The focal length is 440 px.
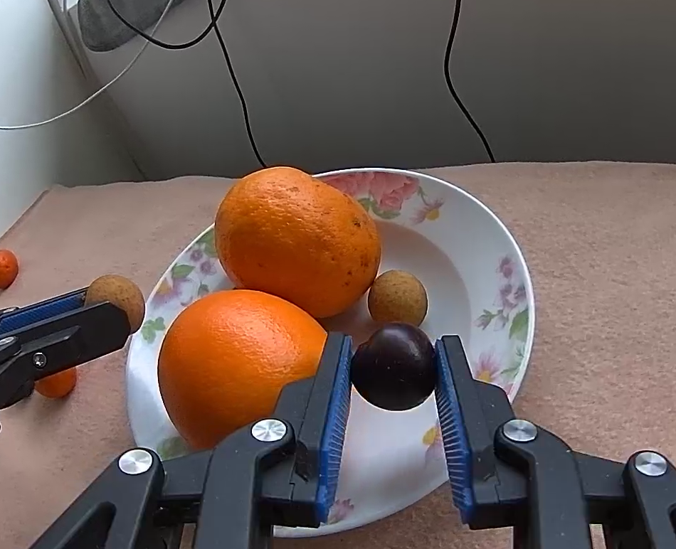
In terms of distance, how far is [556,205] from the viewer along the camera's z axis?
0.21 metres

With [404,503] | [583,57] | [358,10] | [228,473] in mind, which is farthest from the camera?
[358,10]

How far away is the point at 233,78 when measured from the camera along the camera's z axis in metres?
0.41

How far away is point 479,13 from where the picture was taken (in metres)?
0.29

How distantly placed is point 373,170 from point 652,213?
151mm

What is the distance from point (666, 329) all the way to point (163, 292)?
0.778 feet

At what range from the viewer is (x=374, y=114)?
15.58 inches

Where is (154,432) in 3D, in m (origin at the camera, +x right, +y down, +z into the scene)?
(-0.077, 0.066, 0.163)

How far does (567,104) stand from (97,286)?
368 mm

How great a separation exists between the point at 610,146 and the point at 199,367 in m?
0.38

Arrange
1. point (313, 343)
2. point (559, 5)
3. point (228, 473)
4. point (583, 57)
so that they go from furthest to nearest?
point (583, 57) > point (559, 5) > point (313, 343) > point (228, 473)

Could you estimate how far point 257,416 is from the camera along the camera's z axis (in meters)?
0.12

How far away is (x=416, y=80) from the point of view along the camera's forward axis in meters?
0.35

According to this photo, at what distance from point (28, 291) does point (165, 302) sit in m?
0.23

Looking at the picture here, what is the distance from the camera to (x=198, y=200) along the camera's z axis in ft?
1.05

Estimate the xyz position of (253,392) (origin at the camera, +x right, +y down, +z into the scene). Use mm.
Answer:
(-25, 34, 122)

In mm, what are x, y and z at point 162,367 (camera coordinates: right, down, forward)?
(-62, 33, 144)

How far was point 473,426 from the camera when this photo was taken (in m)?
0.08

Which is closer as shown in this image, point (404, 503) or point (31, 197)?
point (404, 503)

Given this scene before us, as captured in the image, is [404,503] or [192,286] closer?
[404,503]

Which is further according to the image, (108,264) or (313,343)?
(108,264)

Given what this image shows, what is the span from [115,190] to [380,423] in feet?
1.17

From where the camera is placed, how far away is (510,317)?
5.81 inches
